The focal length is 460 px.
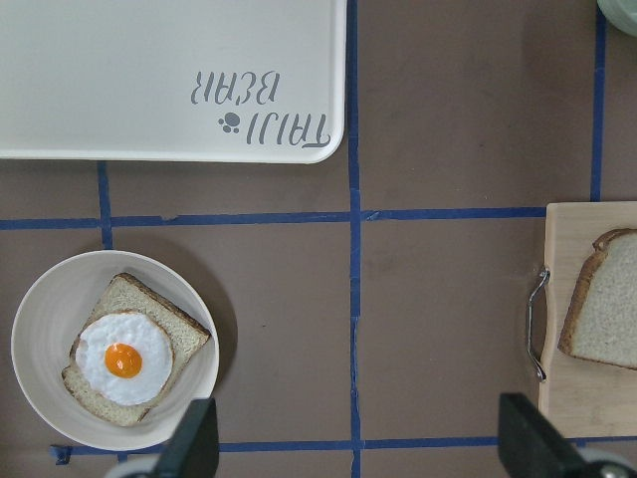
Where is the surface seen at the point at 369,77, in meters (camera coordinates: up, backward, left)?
(0.154, -0.441, -0.047)

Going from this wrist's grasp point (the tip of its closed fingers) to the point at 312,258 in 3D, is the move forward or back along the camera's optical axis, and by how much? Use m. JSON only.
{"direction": "forward", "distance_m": 0.299}

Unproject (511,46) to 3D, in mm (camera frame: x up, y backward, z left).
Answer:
(183, -439, -181)

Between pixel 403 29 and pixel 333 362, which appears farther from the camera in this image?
pixel 333 362

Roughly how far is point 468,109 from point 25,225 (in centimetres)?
44.7

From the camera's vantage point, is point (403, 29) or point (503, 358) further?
point (503, 358)

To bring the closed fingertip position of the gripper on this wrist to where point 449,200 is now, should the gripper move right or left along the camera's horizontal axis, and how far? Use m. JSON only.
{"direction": "right", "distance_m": 0.115}

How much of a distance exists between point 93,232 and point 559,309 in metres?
0.464

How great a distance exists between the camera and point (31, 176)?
44.9cm

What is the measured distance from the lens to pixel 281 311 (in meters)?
0.465

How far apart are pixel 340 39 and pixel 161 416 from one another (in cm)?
40.8

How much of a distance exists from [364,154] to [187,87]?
0.180 meters

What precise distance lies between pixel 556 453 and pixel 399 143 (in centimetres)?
36.7

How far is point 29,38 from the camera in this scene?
433 millimetres

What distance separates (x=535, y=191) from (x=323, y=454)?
342mm

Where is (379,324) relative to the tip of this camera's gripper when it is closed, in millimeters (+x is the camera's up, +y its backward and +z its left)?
(-28, -307, -48)

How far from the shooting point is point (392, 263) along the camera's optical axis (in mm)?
461

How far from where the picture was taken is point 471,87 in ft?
1.452

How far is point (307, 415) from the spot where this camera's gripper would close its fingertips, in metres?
0.341

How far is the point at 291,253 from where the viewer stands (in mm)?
459

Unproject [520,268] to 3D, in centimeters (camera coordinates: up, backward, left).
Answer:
(-2.9, -46.2, -19.9)

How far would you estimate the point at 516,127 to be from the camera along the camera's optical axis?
1.467 ft

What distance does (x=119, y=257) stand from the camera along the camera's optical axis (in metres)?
0.436

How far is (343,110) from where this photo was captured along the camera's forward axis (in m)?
0.435
